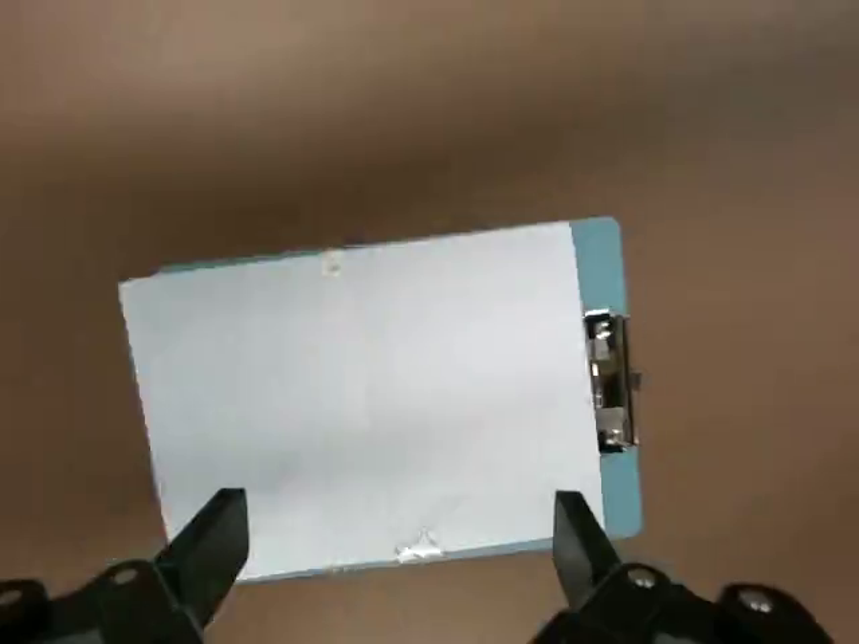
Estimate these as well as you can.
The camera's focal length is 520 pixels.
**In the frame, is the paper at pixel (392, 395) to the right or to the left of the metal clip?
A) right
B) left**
B

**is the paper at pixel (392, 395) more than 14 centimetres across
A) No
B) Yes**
B

